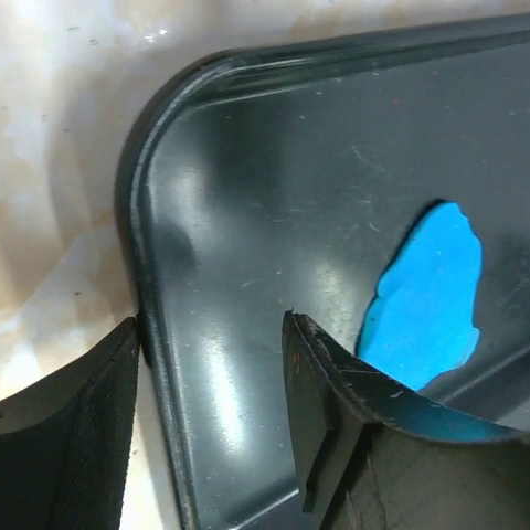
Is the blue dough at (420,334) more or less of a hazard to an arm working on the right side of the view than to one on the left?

More.

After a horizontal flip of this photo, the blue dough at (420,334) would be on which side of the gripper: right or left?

Left.

